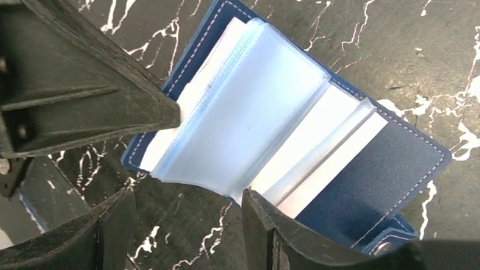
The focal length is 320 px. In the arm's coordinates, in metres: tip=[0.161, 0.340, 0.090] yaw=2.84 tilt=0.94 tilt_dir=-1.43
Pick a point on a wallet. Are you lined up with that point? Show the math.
Wallet: pixel (283, 133)
Where the gripper would land if it went straight down: (226, 184)
Error right in the image ≈ 0.033 m
Error up in the image ≈ 0.030 m
Image right, in the arm's axes = (cos(yaw), sin(yaw)) = (cos(2.84), sin(2.84)) = (-0.955, 0.297)
Image up, in the arm's axes = (-sin(yaw), cos(yaw)) = (-0.297, -0.955)
Move = error right × image right + error up × image up = 0.033 × (-0.955, 0.297) + 0.030 × (-0.297, -0.955) = (-0.040, -0.019) m
Goal = tip + move = (0.161, 0.340) + (-0.040, -0.019) = (0.121, 0.321) m
Distance to move = √((-0.040)² + (-0.019)²) = 0.044 m
Lined up (within 0.02 m)? 0.044 ≥ 0.02, so no
